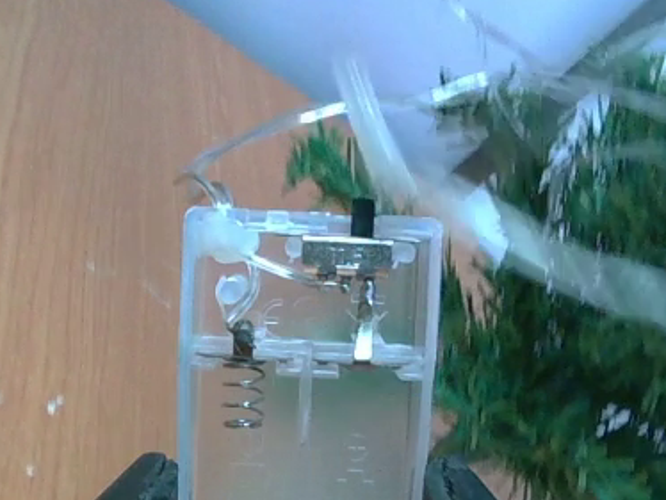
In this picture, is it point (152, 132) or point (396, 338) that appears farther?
point (152, 132)

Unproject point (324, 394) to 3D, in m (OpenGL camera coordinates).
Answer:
(-0.001, -0.018, -0.089)

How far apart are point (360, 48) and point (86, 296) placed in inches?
20.62

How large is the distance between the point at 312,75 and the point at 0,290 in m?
0.543

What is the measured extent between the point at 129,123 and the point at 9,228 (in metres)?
0.156

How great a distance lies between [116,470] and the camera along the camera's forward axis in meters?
0.300

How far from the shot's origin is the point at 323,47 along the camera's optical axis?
0.772 metres

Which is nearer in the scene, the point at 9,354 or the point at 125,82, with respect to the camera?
the point at 9,354

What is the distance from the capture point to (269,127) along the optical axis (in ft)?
2.067

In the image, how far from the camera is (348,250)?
0.090 meters

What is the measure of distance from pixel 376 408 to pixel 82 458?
0.793 ft

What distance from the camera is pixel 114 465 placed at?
11.86 inches

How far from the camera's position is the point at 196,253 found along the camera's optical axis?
0.294 ft

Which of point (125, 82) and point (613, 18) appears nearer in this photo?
point (125, 82)

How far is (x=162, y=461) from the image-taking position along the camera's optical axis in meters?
0.086

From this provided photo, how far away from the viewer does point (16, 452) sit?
0.272 meters

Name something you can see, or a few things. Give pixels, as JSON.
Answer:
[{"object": "wire", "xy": [650, 290]}]

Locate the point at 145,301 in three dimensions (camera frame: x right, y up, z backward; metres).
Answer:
(-0.104, -0.028, -0.379)
